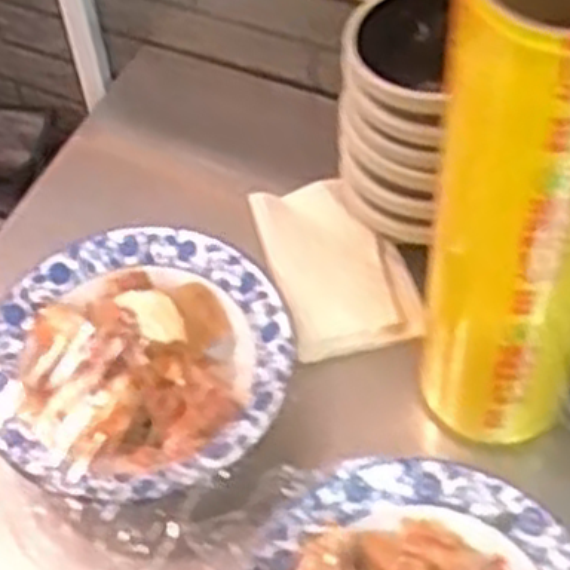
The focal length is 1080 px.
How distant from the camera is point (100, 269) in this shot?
25.31 inches

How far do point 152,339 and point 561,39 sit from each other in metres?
0.30

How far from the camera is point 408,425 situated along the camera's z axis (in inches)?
26.47

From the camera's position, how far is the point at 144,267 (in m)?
0.64

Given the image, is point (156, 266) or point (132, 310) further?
point (156, 266)

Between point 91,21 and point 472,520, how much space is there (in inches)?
18.73

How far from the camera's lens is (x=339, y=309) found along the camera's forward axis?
0.65 metres

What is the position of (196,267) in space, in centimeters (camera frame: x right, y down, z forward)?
(-5.2, -1.0, 63.5)

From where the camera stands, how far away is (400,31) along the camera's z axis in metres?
0.59

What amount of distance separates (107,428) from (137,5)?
0.34m

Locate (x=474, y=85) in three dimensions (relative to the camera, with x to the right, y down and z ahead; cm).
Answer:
(7.6, -8.0, 42.6)

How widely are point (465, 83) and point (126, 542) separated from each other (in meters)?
0.28

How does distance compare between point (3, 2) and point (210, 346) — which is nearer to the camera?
point (210, 346)

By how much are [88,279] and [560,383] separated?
274 millimetres

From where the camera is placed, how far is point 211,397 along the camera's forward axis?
1.918 feet

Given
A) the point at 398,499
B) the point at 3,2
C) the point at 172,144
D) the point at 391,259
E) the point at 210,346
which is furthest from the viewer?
the point at 3,2

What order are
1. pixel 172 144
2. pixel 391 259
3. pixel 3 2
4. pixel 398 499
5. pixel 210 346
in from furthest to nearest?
pixel 3 2
pixel 172 144
pixel 391 259
pixel 210 346
pixel 398 499

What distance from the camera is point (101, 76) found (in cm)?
86.2

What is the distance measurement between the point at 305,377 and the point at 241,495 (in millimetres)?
114

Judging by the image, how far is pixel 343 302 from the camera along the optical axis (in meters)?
0.65

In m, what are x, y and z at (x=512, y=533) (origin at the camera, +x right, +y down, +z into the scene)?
(0.112, 0.122, 0.543)

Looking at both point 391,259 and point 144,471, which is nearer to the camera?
point 144,471

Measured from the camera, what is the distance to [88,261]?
0.64 metres
